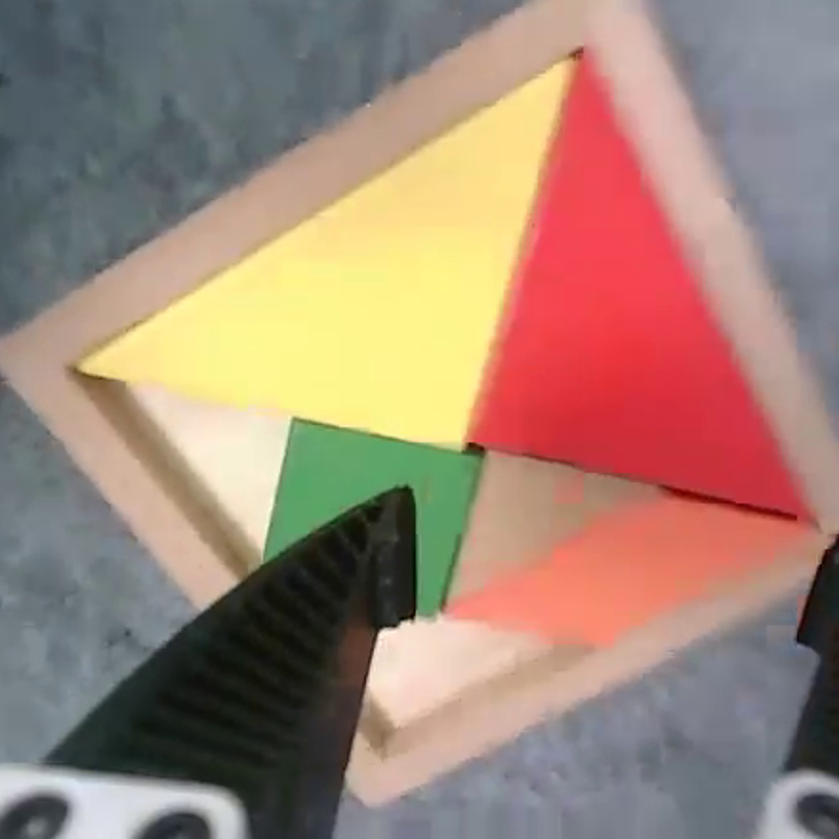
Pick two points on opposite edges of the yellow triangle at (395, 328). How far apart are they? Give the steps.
Real size ≈ 4.6 cm
Opposite edges: (322, 212), (464, 438)
Apparent size = sqrt((464 - 322)^2 + (438 - 212)^2) = 267 px
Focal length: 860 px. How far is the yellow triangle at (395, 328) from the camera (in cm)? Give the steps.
Depth = focal length * real size / apparent size = 860 * 4.6 / 267 = 14.8 cm
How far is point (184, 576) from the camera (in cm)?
16.3
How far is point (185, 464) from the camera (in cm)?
16.2
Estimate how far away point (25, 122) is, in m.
0.141
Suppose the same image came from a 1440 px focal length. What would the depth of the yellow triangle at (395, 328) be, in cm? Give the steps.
Depth = focal length * real size / apparent size = 1440 * 4.6 / 267 = 24.8 cm
